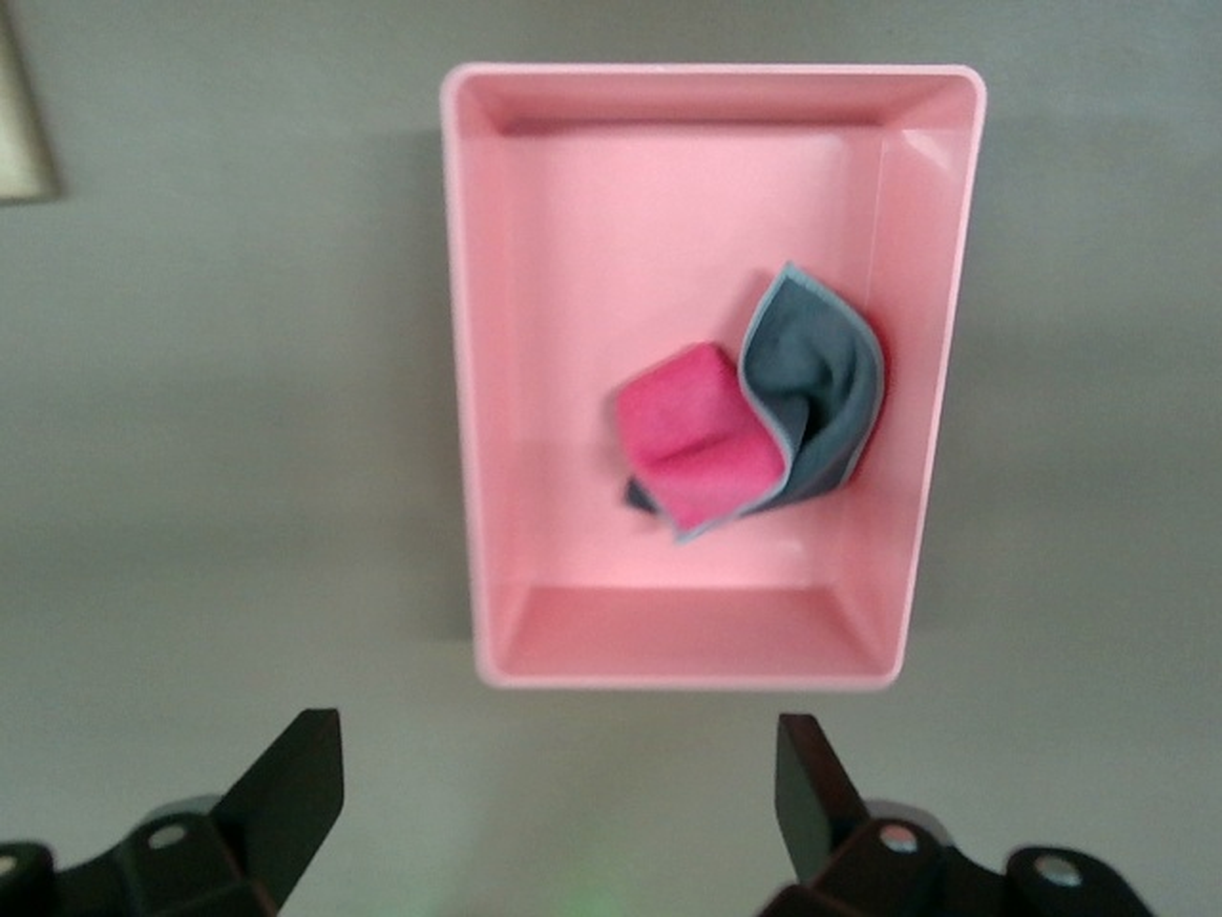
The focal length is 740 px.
Horizontal move in the image needed to bring the pink bin located at (537, 574) to the cloth located at (753, 423): right.
The pink bin located at (537, 574) is the target; the vertical direction the cloth located at (753, 423) needs to travel in the image is down.
